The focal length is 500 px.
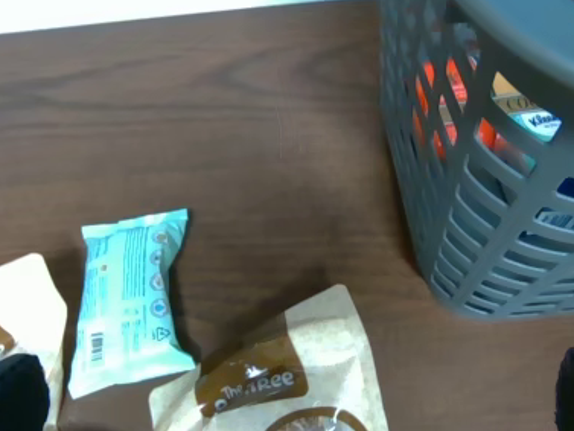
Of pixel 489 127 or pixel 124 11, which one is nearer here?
pixel 489 127

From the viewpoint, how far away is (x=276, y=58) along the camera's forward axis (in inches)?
19.65

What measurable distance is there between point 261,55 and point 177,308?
0.27 meters

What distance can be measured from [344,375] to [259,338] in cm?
5.9

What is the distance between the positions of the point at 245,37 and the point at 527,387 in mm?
409

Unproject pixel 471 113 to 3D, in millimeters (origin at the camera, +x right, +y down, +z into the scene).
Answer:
(66, -37, 178)

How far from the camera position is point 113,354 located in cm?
32.8

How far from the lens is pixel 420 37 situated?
9.21 inches

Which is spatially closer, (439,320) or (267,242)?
(439,320)

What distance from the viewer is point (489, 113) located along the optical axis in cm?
16.8

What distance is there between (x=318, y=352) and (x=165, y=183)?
208mm

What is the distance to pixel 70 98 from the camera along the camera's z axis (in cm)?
48.6

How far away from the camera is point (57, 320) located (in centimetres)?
32.8

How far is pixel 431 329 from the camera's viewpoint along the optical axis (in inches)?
14.02

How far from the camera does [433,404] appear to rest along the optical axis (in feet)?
1.09

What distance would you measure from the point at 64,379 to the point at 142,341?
0.07 meters

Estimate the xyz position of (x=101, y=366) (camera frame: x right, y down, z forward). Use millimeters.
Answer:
(-124, 100, 327)

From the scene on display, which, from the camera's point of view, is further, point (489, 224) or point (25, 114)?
point (25, 114)

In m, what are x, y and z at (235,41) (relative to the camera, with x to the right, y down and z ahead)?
(-0.054, -0.182, 0.515)

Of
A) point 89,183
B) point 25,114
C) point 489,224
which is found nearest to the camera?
point 489,224

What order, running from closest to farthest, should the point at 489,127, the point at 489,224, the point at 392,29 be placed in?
the point at 489,127 → the point at 489,224 → the point at 392,29

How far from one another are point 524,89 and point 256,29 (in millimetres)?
427

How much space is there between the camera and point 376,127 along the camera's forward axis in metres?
0.45
